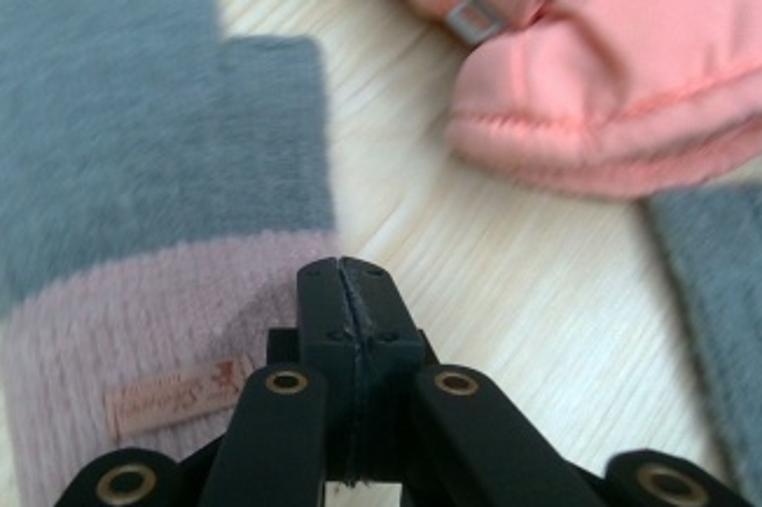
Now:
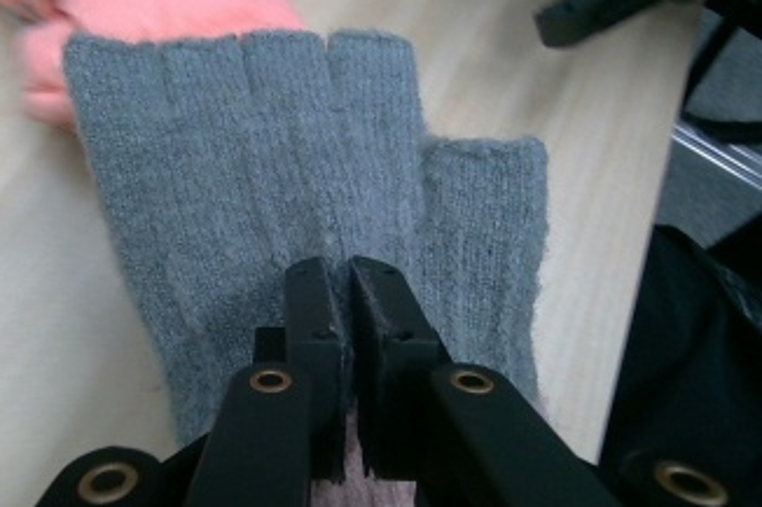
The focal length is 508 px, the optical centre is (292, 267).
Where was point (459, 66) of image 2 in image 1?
out of view
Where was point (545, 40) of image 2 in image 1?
out of view
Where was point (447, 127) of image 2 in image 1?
out of view
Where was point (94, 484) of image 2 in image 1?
on the gripper
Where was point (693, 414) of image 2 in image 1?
out of view
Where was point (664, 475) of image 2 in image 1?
on the gripper
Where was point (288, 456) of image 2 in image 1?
on the gripper
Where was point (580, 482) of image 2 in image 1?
on the gripper
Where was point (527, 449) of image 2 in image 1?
on the gripper
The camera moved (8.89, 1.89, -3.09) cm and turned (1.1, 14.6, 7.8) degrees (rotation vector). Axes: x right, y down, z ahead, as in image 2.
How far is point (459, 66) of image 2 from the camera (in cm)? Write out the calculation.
Same point in image 1: out of view, so can't triangulate
Depth ≈ 23.0 cm
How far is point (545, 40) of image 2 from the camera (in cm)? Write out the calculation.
Same point in image 1: out of view, so can't triangulate
Depth ≈ 19.2 cm
